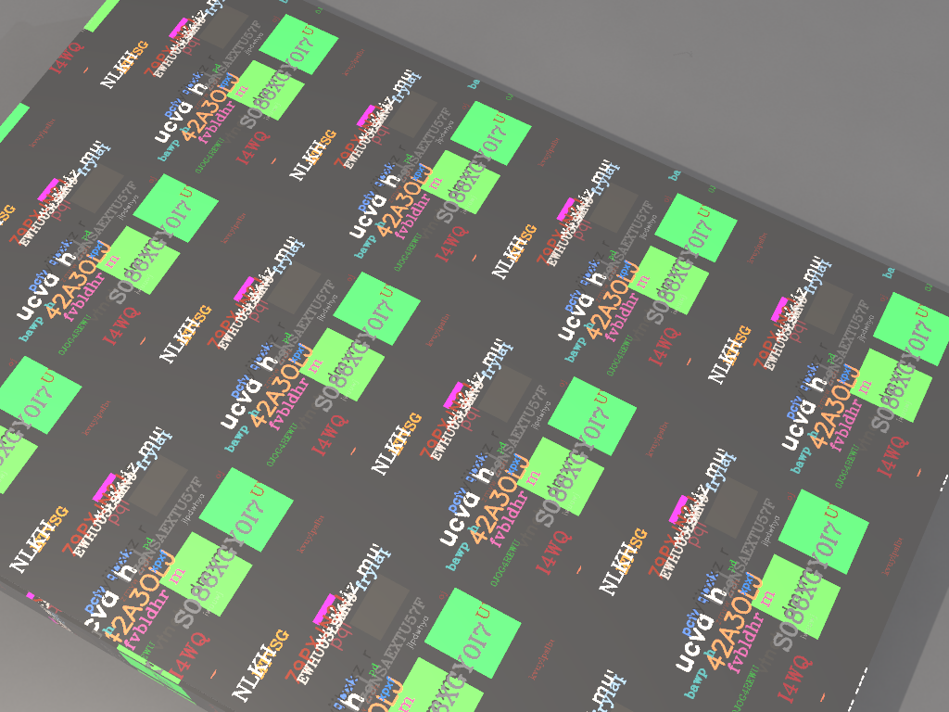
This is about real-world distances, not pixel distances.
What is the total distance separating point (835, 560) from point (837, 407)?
0.123 ft

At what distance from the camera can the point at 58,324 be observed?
1.061 ft

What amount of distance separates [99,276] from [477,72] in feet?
0.41

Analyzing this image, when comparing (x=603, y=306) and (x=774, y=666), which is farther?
(x=603, y=306)

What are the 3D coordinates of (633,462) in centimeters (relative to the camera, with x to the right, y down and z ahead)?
(3.7, 2.4, 31.0)

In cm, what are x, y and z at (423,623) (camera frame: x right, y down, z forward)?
(-1.1, 5.8, 29.4)

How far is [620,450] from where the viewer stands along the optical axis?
1.023 ft

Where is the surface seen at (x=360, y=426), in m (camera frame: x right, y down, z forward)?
(-0.026, 0.016, 0.313)

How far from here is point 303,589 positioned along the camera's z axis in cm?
29.7

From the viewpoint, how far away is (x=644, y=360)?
0.32m

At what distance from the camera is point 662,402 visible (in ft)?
1.04

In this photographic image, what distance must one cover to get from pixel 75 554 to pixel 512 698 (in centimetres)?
10.1

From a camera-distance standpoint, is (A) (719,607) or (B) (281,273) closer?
(A) (719,607)

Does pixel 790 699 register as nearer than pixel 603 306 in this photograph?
Yes

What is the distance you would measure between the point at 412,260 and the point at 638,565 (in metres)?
0.09

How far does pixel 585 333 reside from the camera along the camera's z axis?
0.32 meters

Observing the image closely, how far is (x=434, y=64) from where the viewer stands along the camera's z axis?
35.8cm

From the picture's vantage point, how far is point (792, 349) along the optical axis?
323 millimetres

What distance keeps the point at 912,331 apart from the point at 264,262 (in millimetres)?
158

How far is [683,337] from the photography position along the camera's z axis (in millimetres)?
324

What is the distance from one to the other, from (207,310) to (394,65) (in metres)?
0.09
